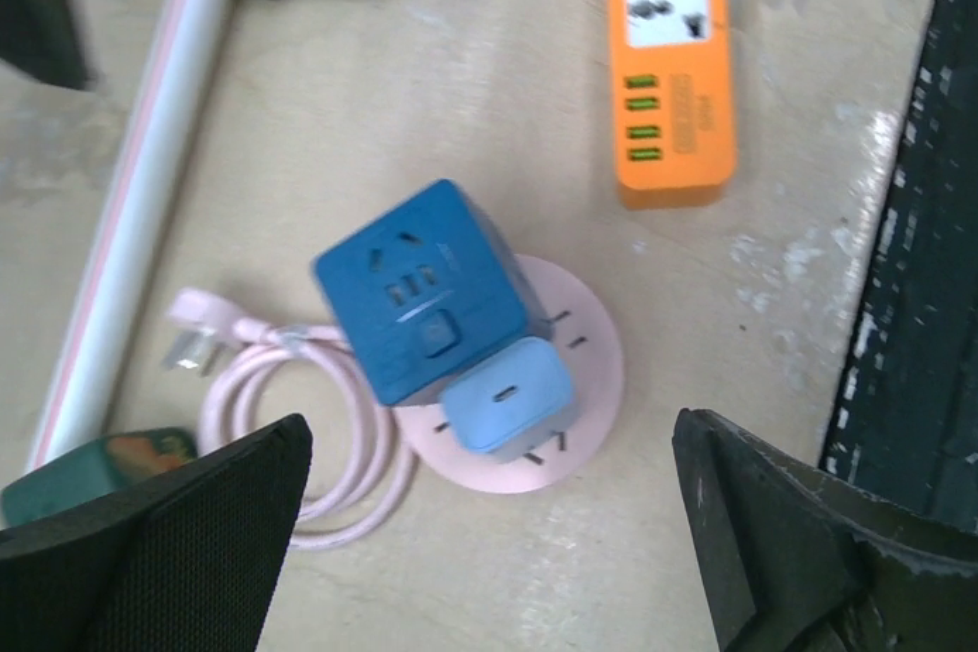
<question>After img = np.flipud(img), which side of the round pink socket at pixel (584, 330) is the blue cube socket at pixel (431, 295) on, right or left?
a: right b: left</question>
<answer>b: left</answer>
<question>Which side of the round pink socket at pixel (584, 330) is the midpoint between the round pink socket at pixel (584, 330) and the blue cube socket at pixel (431, 295), left or right?
a: right b: left</question>
<answer>b: left</answer>
